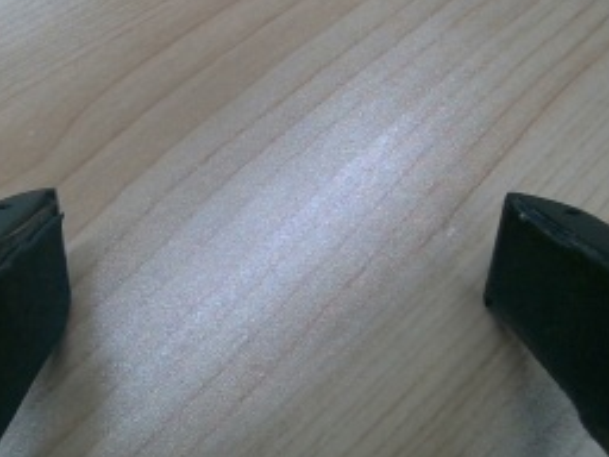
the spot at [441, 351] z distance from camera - 10 cm
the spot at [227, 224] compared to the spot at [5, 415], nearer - the spot at [5, 415]
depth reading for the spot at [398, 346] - 10 cm
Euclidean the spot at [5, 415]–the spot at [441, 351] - 8 cm
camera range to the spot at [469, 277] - 11 cm
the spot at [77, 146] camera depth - 11 cm
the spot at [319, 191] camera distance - 11 cm
